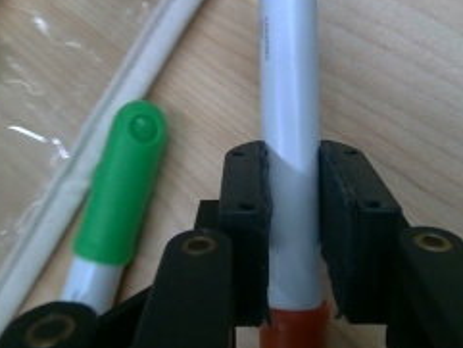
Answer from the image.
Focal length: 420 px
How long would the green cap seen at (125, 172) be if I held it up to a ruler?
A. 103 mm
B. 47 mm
B
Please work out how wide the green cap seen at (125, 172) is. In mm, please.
17 mm
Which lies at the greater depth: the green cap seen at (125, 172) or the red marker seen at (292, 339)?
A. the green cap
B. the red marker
A
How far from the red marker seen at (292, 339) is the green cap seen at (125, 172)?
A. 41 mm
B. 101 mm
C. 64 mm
C
